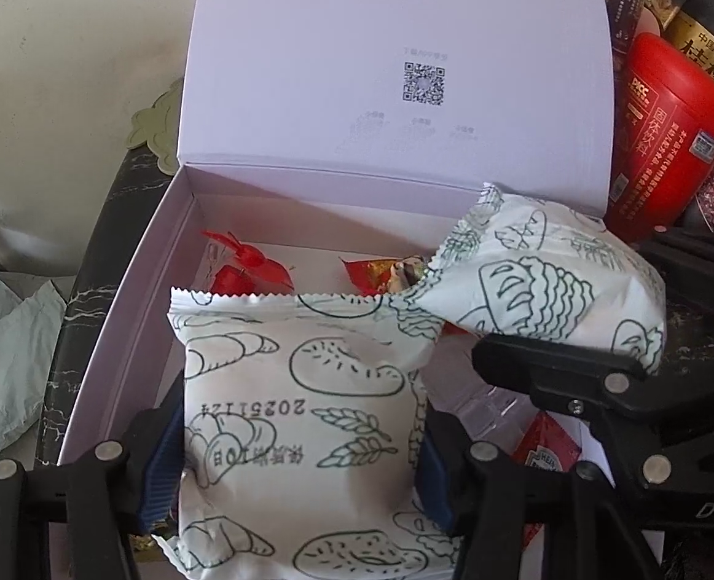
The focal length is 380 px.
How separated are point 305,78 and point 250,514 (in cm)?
16.4

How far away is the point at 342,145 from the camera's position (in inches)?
6.28

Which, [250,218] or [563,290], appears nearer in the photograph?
[563,290]

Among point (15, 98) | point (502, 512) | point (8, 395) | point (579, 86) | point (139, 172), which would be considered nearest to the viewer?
point (502, 512)

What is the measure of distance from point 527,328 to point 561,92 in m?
0.134

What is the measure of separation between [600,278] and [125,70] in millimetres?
429

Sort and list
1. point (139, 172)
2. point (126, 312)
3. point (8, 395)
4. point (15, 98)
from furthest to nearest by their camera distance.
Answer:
point (8, 395) → point (15, 98) → point (139, 172) → point (126, 312)

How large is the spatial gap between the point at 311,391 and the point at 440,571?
0.192ft

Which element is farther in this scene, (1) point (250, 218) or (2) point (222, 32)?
(1) point (250, 218)

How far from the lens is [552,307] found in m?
0.094

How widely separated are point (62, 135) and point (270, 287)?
0.401 meters

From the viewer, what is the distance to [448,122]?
0.157m

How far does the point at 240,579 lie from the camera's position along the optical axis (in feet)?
0.195

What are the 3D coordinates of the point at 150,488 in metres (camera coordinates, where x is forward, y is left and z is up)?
(0.061, 0.040, -0.042)

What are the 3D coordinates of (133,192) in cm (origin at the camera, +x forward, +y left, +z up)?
(22.5, 15.5, 6.9)

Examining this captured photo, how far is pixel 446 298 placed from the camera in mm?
101

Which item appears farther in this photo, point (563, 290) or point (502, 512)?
point (563, 290)

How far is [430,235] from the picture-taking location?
194mm

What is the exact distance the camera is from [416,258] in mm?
184

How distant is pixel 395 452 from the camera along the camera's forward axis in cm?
8.1

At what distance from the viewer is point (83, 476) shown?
0.180 feet

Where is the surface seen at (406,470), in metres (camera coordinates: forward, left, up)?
(0.082, -0.013, -0.043)

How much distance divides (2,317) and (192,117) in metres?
0.530
